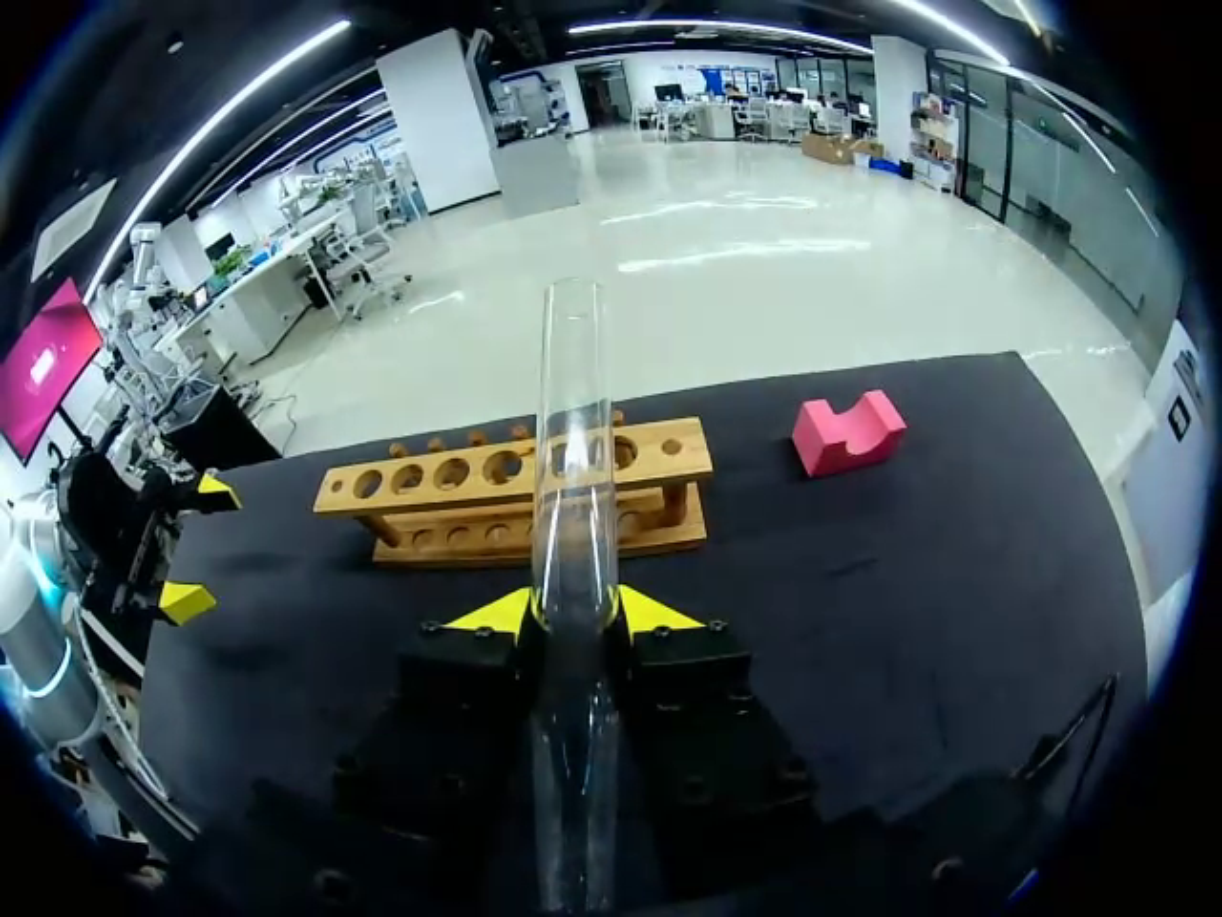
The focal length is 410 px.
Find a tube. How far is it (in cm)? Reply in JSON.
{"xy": [575, 725], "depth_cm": 7.9}
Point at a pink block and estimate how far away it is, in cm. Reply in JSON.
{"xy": [860, 438], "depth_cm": 24.6}
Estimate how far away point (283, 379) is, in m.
2.21
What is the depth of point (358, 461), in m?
0.35
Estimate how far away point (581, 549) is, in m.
0.10
